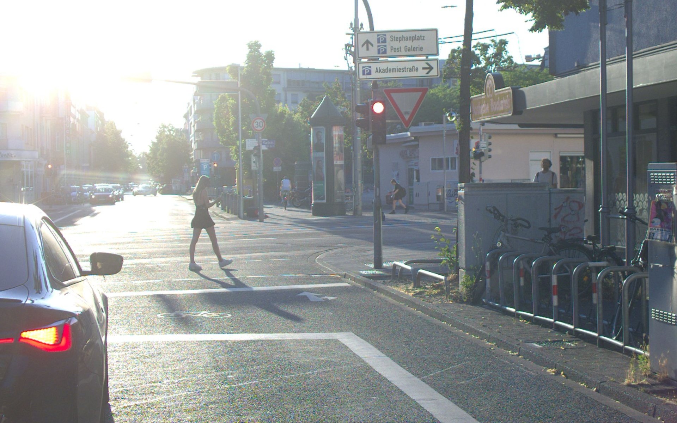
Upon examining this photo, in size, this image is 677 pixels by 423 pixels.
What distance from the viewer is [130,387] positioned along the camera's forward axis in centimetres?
926

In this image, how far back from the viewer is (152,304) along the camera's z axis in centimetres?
1576

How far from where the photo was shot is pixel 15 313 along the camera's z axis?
15.9ft

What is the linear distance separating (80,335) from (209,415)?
11.1ft

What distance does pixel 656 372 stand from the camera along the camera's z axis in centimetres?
931

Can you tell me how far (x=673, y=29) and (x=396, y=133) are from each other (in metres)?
48.5

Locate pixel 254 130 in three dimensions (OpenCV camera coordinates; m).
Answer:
(-4.03, -3.74, 59.55)

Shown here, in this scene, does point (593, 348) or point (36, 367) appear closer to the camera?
point (36, 367)

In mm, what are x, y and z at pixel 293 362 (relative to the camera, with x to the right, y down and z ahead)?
(-380, 1366, 10683)

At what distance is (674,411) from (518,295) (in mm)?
7154

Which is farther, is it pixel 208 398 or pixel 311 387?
pixel 311 387

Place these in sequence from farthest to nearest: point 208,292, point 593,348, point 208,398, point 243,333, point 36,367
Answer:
1. point 208,292
2. point 243,333
3. point 593,348
4. point 208,398
5. point 36,367

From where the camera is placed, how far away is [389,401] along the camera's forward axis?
29.0ft

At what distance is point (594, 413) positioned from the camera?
27.7ft

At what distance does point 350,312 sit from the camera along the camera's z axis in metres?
15.1

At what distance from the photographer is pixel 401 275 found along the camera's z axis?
20143 mm

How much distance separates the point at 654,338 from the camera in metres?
11.0

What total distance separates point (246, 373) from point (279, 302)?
617 cm

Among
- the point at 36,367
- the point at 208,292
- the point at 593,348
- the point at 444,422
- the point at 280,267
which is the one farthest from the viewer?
the point at 280,267

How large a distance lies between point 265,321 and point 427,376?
4.26 meters

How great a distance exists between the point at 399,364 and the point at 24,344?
246 inches

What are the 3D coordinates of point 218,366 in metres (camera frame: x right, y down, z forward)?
(-1.01, 1.36, 10.38)

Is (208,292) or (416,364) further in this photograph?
(208,292)
